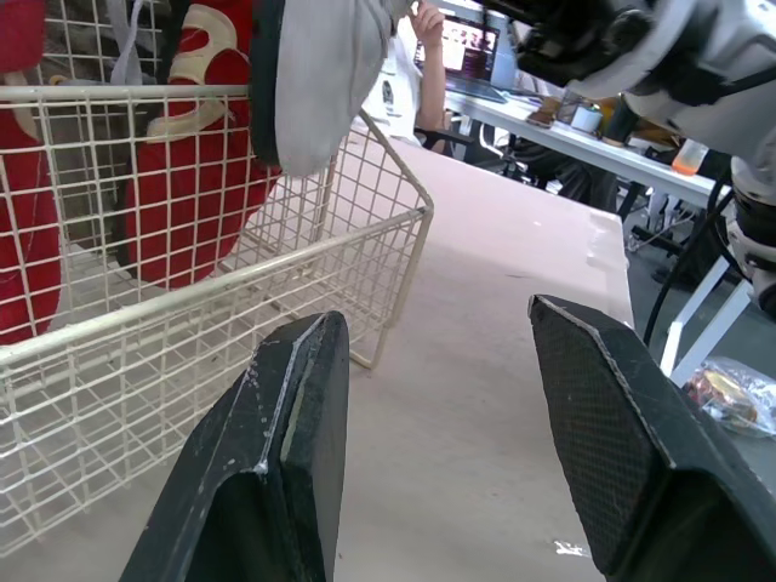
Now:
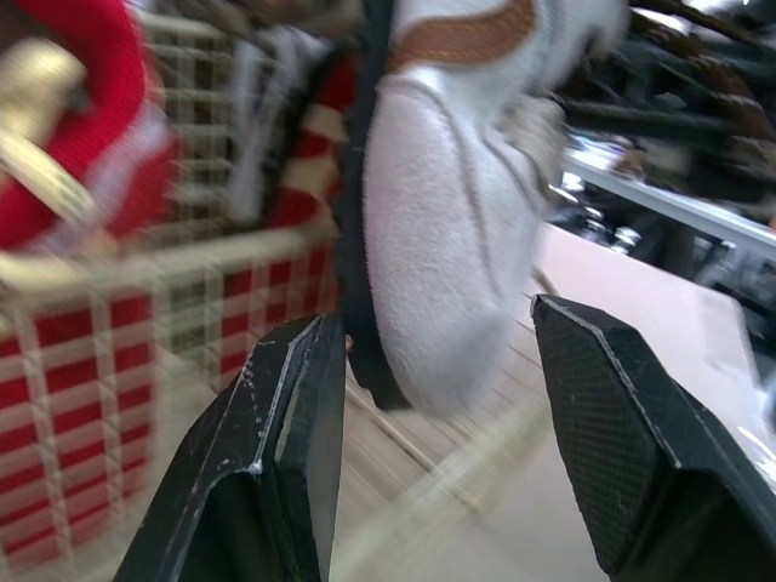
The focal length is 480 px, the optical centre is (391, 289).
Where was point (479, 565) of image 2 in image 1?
[366, 401]
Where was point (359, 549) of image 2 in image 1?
hidden
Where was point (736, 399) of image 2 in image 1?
[607, 288]
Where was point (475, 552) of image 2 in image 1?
[364, 393]
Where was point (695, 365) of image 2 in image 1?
[576, 265]
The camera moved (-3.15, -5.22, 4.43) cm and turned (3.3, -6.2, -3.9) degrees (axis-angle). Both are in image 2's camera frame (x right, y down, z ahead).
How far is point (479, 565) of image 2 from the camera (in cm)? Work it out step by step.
Same point in image 1: (366, 401)
Lens distortion: small
With the camera's turn undone = (366, 401) rotated by (-3.3, 6.2, 3.9) degrees = (409, 430)
Shift in y = 430 − 565 = -135 px
Pixels from centre = 430 − 289 = 141 px
Depth = (focal length × move down − pixels from centre × move ahead) / shift = (480 × (-5.22) − 141 × 4.43) / (-135) = (-2505.6 − 624.63) / (-135) = -3130.23 / (-135) = 23.2 cm
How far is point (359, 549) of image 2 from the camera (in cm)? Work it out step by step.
Same point in image 1: hidden, so can't triangulate
Estimated depth ≈ 21.9 cm
